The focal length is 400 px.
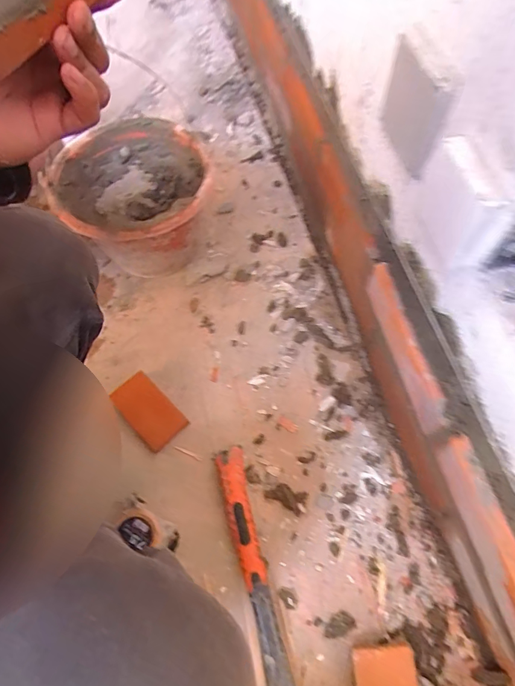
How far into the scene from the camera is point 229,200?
29.94 inches

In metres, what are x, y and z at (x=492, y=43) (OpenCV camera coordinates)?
(0.179, -0.228, 0.303)

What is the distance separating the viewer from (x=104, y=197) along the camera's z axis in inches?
25.14

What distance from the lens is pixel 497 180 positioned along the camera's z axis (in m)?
0.330

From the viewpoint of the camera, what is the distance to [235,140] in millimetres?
837

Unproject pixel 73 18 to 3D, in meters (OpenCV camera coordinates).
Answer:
(-0.105, -0.185, 0.228)

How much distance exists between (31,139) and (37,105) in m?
0.023

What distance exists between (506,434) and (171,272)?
53.5 centimetres

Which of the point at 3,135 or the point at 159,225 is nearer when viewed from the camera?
the point at 3,135

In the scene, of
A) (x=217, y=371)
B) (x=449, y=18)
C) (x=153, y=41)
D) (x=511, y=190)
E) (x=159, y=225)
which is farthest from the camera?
(x=153, y=41)

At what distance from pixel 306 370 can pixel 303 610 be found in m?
0.305

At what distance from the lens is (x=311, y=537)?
0.502 m

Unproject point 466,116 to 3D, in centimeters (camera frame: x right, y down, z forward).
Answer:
(18.2, -19.7, 34.8)

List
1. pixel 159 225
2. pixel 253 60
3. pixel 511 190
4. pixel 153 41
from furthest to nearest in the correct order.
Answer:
pixel 153 41, pixel 253 60, pixel 159 225, pixel 511 190

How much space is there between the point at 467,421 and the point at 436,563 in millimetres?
189

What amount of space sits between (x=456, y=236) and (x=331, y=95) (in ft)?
1.265

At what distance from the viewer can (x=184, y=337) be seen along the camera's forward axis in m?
0.640

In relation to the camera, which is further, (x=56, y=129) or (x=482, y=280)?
(x=482, y=280)

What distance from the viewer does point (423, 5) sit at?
40.6cm

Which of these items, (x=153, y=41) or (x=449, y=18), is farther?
(x=153, y=41)

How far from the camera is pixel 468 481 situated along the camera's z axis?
0.417 metres

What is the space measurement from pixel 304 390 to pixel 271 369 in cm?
6.0

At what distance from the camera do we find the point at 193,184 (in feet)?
2.147
